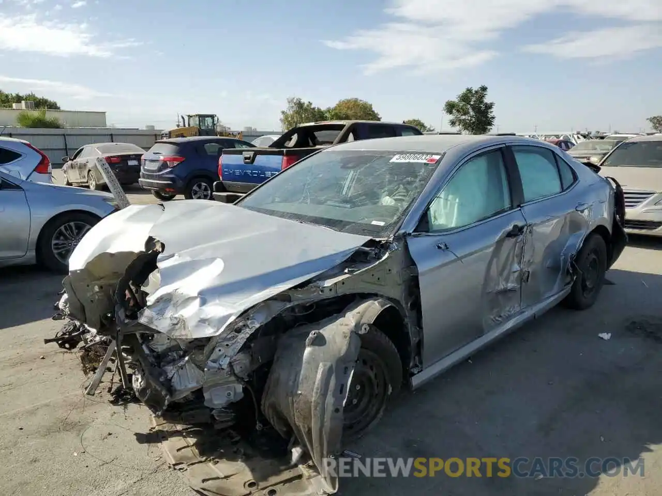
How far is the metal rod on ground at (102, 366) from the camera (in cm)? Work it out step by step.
Endpoints: (115, 340), (87, 395)
Real size: about 36.7 cm
Apparent size = sqrt((115 - 87)^2 + (395 - 340)^2) = 62 px
Focal length: about 510 px
Depth = focal length * real size / apparent size = 510 * 36.7 / 62 = 301.9 cm
